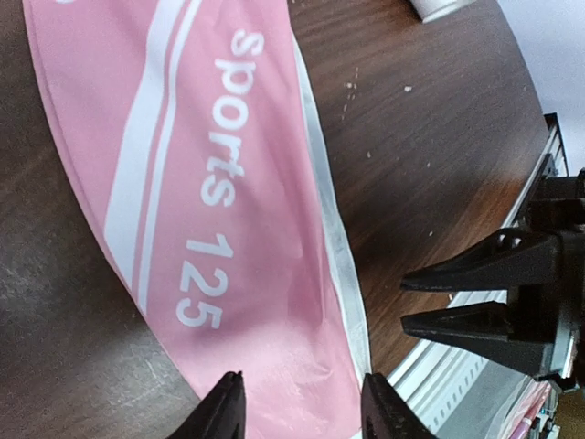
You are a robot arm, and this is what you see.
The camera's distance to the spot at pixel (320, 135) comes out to 18.1 cm.
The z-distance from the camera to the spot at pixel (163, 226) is 11.7 cm.
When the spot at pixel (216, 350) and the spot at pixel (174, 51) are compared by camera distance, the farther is the spot at pixel (216, 350).
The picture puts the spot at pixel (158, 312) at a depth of 12.0 cm.
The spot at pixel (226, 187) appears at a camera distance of 12.3 cm.
